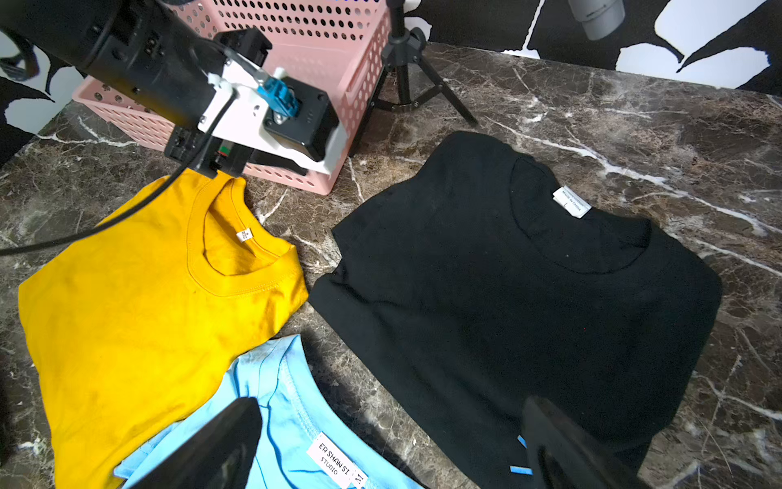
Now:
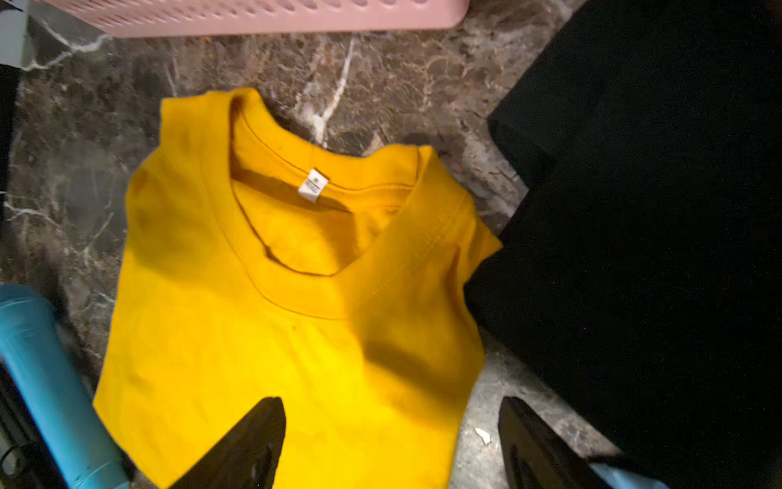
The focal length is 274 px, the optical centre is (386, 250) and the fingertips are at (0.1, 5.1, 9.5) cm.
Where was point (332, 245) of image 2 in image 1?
[236, 264]
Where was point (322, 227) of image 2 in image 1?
[237, 255]
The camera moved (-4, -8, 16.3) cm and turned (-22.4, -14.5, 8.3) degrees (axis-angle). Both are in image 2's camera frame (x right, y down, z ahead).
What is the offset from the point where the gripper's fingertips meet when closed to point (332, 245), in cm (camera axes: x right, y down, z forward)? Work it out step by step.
Match in image 1: (236, 264)
Lens distortion: small
Without the rotation = (236, 264) rotated by (22.4, 14.5, -8.3) degrees = (309, 173)
Disparity in y = 173 - 245 = -72 px
Pixels from centre = 173 - 250 = -77 px
Depth = (focal length * move down - pixels from centre * move ahead) / disparity = (274 * (-8) - (-77) * 16.3) / (-72) = (-2192 - (-1255.1)) / (-72) = -936.9 / (-72) = 13.0 cm
Right of the camera = (x - centre x) * depth / focal length = (332 - 386) * 13.0 / 274 = -2.6 cm
Down from the camera = (y - centre y) * depth / focal length = (245 - 250) * 13.0 / 274 = -0.2 cm
From the fingertips = (right, down, depth) - fingertips = (-2.6, -0.2, 13.0) - (0.1, 5.1, 9.5) = (-2.7, -5.3, 3.5) cm
If I closed now, would that point be between the fingertips? no
